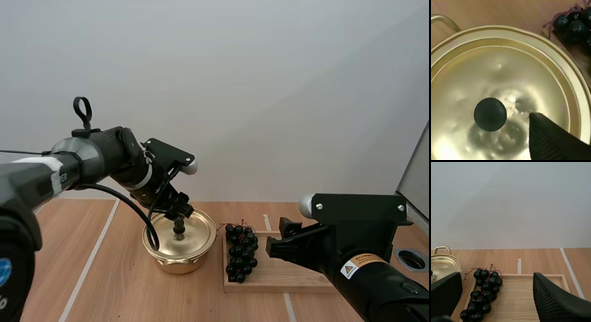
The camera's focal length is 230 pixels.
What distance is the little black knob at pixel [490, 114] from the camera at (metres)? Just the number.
0.167

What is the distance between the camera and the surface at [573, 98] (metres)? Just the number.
0.201

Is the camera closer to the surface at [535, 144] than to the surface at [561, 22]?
Yes

